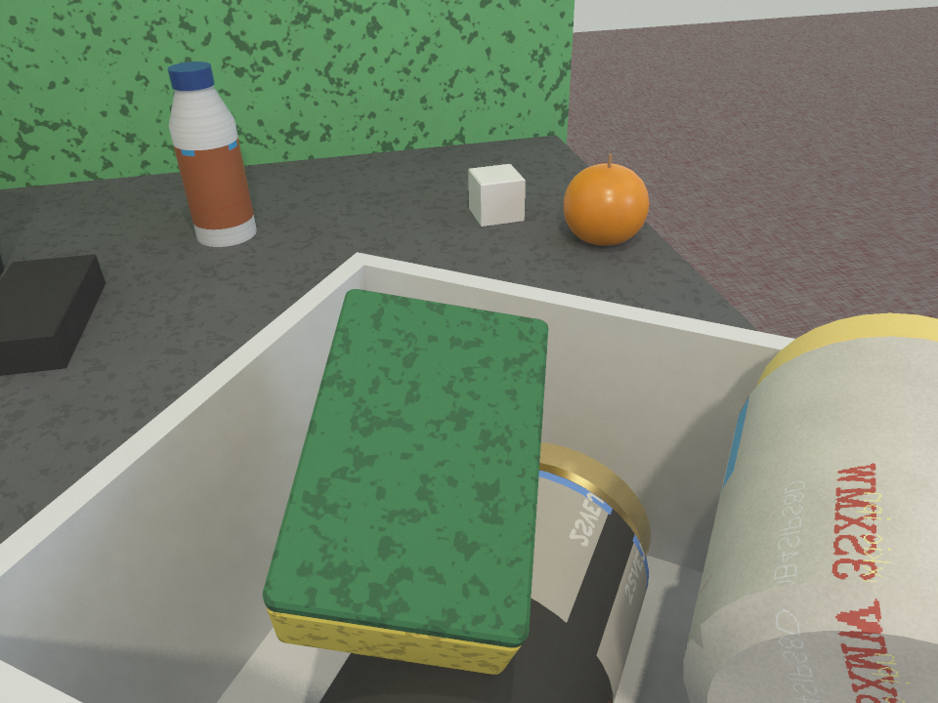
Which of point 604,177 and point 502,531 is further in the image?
point 604,177

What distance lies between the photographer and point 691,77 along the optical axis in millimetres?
3626

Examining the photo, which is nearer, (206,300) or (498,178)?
(206,300)

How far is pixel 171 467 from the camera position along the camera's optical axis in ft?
0.719

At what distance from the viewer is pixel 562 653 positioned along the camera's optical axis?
0.672ft

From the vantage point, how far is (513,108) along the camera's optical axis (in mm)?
763

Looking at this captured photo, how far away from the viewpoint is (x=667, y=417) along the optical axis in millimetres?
277

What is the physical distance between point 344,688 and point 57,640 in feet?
0.251

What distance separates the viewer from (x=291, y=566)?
0.548 feet

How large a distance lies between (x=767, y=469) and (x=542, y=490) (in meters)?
0.088

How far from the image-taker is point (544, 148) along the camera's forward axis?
0.755 metres

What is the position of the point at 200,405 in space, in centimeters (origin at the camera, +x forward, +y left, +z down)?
(22.5, 8.2, 1.7)

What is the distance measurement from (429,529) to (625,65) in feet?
13.312

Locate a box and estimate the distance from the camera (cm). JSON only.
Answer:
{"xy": [46, 310], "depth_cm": 45.8}

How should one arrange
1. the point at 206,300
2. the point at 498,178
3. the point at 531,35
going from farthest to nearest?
the point at 531,35 > the point at 498,178 > the point at 206,300

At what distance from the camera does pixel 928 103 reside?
3201 millimetres

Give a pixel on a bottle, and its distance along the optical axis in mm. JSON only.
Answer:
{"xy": [209, 158], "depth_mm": 544}

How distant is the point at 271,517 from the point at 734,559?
178mm

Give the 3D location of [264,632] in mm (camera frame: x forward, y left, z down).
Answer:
(289, 81, 111)
